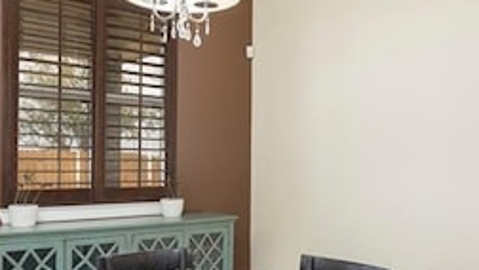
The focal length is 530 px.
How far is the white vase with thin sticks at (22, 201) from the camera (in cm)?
326.2
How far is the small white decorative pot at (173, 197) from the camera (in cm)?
382.4
